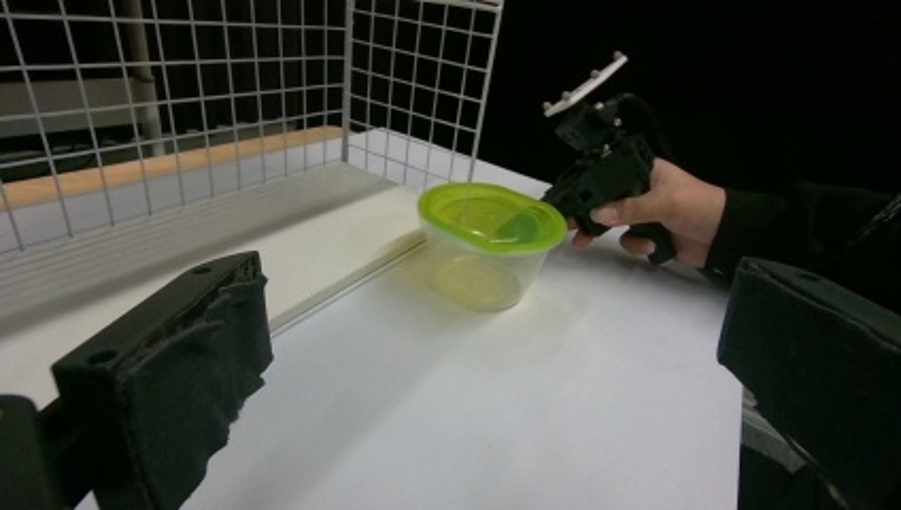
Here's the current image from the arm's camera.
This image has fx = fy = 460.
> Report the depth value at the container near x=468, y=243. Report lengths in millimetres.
It's roughly 290 millimetres from the lens.
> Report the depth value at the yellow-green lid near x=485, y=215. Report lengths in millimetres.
It's roughly 369 millimetres from the lens.
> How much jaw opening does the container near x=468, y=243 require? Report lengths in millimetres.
About 85 millimetres.
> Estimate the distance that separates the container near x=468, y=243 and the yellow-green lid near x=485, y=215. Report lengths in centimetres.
Roughly 8 centimetres.
